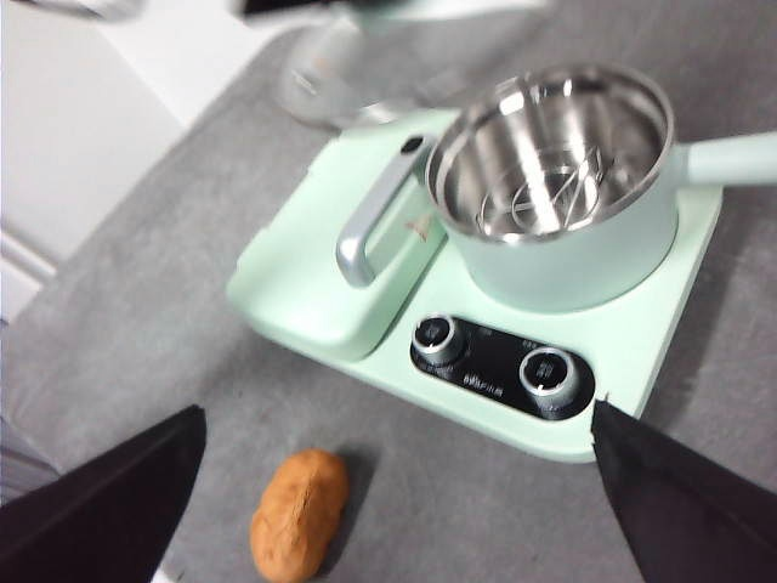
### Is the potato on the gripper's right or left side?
The potato? left.

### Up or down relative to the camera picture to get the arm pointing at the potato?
Go down.

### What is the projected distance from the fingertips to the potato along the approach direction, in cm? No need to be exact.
The potato: 20 cm.

